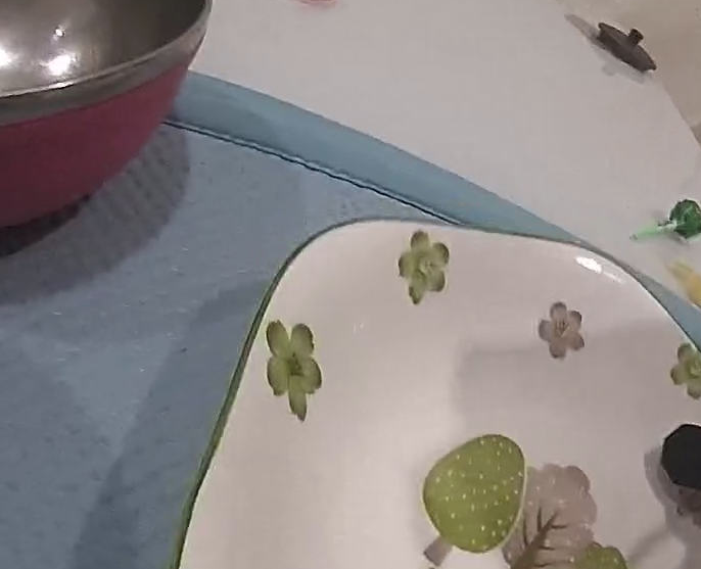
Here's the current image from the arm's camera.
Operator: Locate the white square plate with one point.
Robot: (508, 401)
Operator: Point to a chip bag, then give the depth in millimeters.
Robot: I don't see the chip bag anywhere in the frame.
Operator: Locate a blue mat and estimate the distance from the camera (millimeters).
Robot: (58, 401), 131 mm
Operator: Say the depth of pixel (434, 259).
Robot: The depth is 172 mm.
